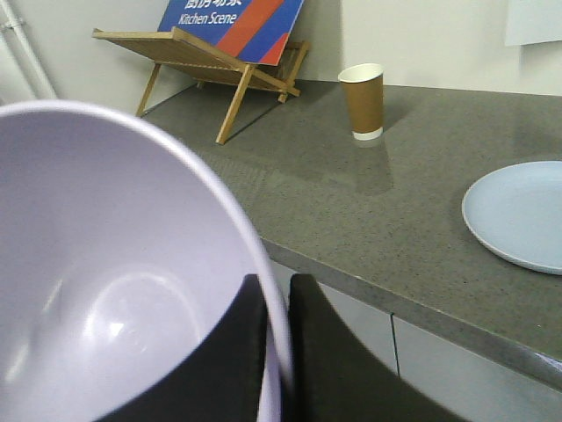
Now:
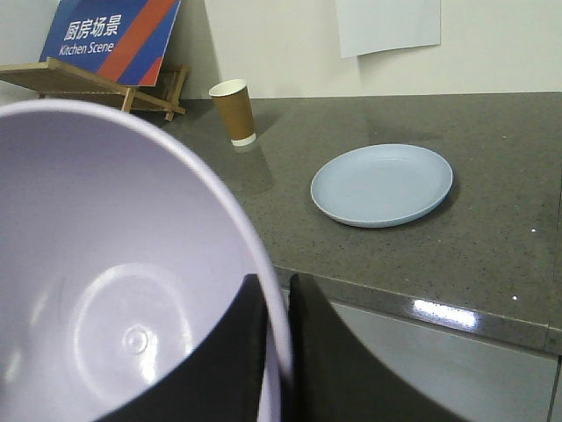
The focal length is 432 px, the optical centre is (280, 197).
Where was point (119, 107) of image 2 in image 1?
[236, 84]
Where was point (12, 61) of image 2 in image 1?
[134, 27]
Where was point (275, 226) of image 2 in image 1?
[411, 247]
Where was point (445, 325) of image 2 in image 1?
out of view
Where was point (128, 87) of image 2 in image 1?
[247, 64]
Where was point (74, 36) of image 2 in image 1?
[195, 4]
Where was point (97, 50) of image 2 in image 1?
[218, 21]
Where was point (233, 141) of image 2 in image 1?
[355, 134]
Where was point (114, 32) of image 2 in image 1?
[238, 2]
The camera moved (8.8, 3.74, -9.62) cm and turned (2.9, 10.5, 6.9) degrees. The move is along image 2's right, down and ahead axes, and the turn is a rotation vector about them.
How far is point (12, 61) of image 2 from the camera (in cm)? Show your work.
Same point in image 1: (134, 27)
Lens distortion: small
With the camera's turn undone = (134, 27) rotated by (-2.9, -10.5, -6.9) degrees = (22, 63)
Shift in x = 22 - 12 = 10 px
Pixels from centre = 22 - 280 = -258 px
Depth = (focal length · move right - pixels from centre · move ahead) / shift = (432 · 8.8 - (-258) · (-9.62)) / 10 = (3801.6 - 2481.96) / 10 = 1319.64 / 10 = 132.0 cm
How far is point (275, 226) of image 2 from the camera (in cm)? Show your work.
Same point in image 1: (411, 247)
Lens distortion: small
With the camera's turn undone = (411, 247) rotated by (-2.9, -10.5, -6.9) degrees = (335, 256)
Shift in x = 335 - 275 = 60 px
Pixels from centre = 335 - 280 = 55 px
Depth = (focal length · move right - pixels from centre · move ahead) / shift = (432 · 8.8 - 55 · (-9.62)) / 60 = (3801.6 - (-529.1)) / 60 = 4330.7 / 60 = 72.2 cm
